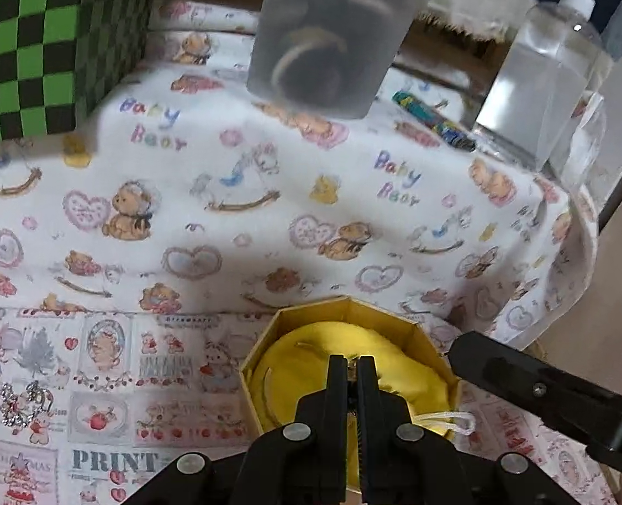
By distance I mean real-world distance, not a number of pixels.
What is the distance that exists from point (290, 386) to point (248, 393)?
1.13 inches

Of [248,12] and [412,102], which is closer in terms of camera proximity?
[248,12]

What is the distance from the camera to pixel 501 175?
0.647ft

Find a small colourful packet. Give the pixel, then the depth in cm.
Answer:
(434,122), 21.1 cm

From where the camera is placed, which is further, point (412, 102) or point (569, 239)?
point (569, 239)

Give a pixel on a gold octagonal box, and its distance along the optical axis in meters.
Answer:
(293, 315), 0.205 meters

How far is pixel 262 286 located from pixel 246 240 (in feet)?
0.135

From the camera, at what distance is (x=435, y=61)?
0.815ft

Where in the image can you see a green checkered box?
[17,20]

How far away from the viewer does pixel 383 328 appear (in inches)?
8.61

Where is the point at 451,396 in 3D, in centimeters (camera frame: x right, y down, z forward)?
(8.0, 8.3, 17.1)

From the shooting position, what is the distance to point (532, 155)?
239 mm

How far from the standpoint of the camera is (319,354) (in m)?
0.199

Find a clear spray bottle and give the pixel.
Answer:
(547, 75)

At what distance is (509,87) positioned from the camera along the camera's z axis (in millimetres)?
210

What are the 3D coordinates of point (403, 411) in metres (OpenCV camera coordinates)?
(0.026, 0.046, 0.088)

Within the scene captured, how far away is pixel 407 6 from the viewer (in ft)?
0.448

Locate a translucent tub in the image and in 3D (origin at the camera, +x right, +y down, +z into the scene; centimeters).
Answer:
(332, 20), at (0.7, -11.3, 13.6)

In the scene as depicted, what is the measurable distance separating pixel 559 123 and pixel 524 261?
0.410 ft

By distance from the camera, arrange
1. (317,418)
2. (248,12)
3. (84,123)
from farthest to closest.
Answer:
(248,12) → (84,123) → (317,418)

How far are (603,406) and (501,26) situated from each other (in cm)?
24.4

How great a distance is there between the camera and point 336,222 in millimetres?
198
